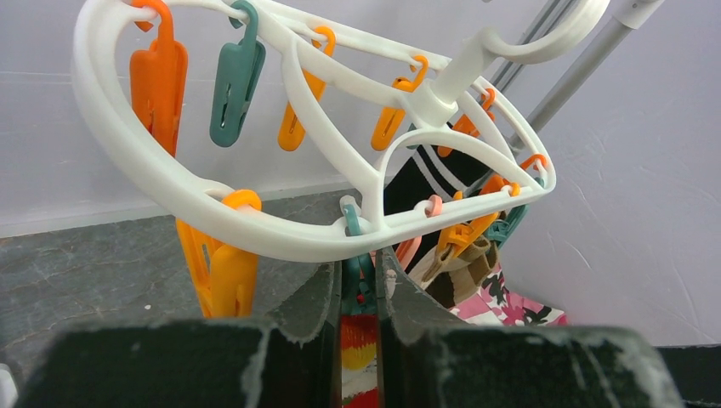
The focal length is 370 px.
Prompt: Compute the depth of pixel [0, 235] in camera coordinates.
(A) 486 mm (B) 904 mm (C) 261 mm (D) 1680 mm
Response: (A) 486 mm

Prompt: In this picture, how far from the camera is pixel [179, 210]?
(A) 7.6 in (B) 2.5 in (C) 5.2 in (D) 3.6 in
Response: (D) 3.6 in

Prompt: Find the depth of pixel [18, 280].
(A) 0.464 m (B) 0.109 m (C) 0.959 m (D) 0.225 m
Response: (A) 0.464 m

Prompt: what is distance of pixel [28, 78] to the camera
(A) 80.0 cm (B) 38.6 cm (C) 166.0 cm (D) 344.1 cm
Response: (B) 38.6 cm

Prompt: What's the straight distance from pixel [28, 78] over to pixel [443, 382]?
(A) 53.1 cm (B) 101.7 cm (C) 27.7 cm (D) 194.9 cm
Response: (A) 53.1 cm

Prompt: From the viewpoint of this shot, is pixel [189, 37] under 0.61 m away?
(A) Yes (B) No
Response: (A) Yes

